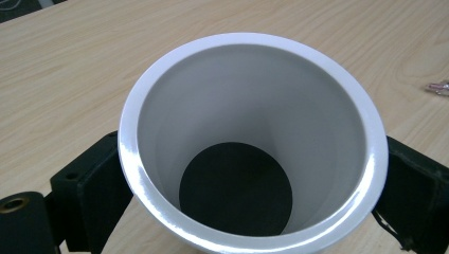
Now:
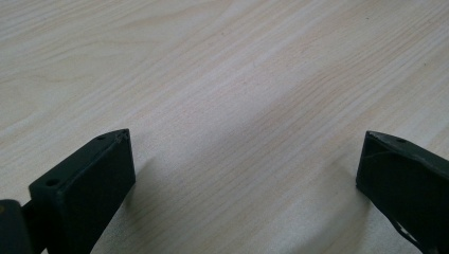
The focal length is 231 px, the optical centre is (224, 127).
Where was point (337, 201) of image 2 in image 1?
out of view
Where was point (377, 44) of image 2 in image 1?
out of view
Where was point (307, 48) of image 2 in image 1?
out of view
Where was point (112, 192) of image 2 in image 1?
on the gripper
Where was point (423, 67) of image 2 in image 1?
out of view
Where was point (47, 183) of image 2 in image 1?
on the gripper
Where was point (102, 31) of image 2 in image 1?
out of view
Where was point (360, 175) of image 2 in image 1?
on the gripper
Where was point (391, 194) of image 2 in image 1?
on the gripper
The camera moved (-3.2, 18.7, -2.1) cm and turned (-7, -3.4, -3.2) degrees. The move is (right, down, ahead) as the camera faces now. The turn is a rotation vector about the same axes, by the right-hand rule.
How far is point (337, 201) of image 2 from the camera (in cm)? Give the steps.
Match in image 1: out of view, so can't triangulate
Depth by eye ~ 9.4 cm
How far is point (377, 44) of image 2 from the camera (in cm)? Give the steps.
Match in image 1: out of view, so can't triangulate
Depth by eye ~ 12.9 cm
